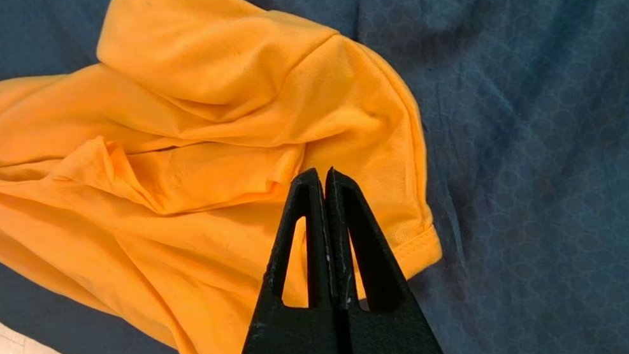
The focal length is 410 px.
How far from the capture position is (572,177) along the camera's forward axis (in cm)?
18.1

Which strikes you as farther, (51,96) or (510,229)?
(51,96)

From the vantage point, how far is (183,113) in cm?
22.5

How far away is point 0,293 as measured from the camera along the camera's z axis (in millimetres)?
325

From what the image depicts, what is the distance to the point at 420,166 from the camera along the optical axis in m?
0.19

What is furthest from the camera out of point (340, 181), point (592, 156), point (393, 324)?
point (592, 156)

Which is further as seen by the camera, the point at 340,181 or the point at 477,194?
the point at 477,194

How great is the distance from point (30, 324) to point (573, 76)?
410 millimetres

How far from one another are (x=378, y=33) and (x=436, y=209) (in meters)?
0.09

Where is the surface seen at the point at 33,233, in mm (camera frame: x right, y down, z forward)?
(-194, 39, 266)

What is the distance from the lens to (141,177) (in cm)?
24.5

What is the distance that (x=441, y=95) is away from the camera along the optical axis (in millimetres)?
201

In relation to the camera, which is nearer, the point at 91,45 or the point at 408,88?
the point at 408,88

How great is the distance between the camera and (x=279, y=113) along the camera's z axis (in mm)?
205

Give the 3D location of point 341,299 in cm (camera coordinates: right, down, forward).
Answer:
(0.6, 2.6, 8.8)

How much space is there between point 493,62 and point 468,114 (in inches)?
1.01

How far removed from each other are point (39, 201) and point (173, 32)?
153 millimetres

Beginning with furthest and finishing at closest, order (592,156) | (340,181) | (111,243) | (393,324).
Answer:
(111,243) → (592,156) → (340,181) → (393,324)

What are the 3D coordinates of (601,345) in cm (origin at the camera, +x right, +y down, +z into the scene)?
(12.5, 7.3, 18.1)

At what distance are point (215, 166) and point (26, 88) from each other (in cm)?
16.1

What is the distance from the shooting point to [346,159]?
20.6 centimetres

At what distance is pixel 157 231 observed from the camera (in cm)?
23.3

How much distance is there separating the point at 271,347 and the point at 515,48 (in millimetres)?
177
